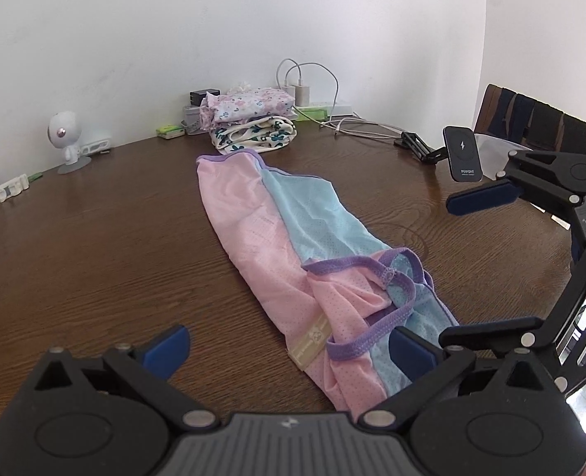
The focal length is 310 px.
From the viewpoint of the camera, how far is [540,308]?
233 mm

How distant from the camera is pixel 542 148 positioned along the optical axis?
66.2cm

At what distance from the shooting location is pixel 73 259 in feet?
0.938

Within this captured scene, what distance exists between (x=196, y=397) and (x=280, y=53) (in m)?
0.788

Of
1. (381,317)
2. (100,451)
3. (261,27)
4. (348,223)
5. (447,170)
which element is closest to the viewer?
(100,451)

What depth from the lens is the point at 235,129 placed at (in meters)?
0.523

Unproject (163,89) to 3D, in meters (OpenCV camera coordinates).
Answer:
(-0.306, -0.358, 0.625)

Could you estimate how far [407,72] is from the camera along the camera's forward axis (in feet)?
2.907

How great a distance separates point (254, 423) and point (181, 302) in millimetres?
209

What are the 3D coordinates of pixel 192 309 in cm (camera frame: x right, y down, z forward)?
(-8.2, 5.8, 23.7)

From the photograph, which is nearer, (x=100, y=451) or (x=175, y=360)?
(x=100, y=451)

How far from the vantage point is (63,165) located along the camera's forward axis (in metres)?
0.527

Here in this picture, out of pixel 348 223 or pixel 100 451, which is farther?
pixel 348 223

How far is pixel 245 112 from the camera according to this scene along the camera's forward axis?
19.93 inches

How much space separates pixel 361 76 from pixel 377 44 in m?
0.125

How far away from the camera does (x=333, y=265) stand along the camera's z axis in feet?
0.722

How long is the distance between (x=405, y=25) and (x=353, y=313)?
3.314 ft

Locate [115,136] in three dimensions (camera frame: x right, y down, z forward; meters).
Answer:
(-0.425, -0.252, 0.625)

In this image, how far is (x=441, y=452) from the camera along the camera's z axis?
0.041 meters

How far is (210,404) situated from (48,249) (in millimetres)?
305

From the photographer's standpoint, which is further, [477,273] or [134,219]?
[134,219]

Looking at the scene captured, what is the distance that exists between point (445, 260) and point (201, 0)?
73.3 centimetres

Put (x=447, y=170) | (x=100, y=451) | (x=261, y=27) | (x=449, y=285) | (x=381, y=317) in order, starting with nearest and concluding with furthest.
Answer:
(x=100, y=451), (x=381, y=317), (x=449, y=285), (x=447, y=170), (x=261, y=27)
